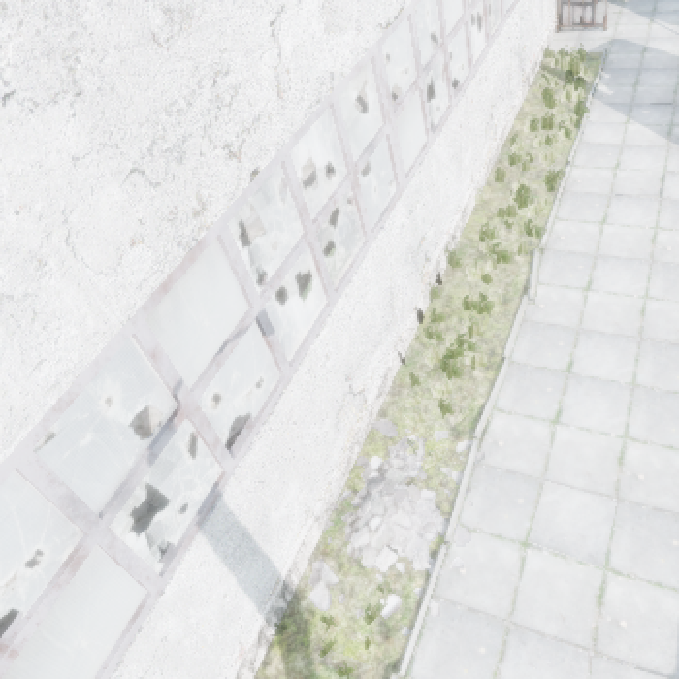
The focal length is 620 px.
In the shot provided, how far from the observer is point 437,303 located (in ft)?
38.7

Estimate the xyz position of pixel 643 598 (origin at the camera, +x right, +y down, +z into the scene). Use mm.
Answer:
(3747, 3137, 7681)

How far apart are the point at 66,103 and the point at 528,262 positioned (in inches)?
375

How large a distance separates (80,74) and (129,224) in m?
1.16

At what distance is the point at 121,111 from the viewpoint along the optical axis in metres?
4.71

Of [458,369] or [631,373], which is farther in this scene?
[458,369]

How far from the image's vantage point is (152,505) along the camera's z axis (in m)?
10.2

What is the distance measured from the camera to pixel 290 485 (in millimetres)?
8201

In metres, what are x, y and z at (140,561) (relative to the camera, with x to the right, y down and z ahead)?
(-1.77, 1.97, 6.01)

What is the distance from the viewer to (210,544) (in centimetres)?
687

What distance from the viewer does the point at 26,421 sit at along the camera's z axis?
4.59 meters

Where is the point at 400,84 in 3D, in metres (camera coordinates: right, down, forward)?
(1.91, -7.83, 18.18)

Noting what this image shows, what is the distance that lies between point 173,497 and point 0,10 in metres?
7.83

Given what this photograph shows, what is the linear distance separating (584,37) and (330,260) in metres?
14.2

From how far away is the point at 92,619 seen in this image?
923cm

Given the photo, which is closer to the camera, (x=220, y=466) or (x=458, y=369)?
(x=220, y=466)

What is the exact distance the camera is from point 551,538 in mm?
8387

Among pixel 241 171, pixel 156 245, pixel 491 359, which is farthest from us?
pixel 491 359

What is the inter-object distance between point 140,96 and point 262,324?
288 centimetres

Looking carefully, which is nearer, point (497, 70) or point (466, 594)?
point (466, 594)

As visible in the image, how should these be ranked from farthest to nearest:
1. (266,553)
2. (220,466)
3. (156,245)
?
(266,553), (220,466), (156,245)

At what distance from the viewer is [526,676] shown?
7498 mm

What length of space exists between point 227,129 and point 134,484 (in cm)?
332
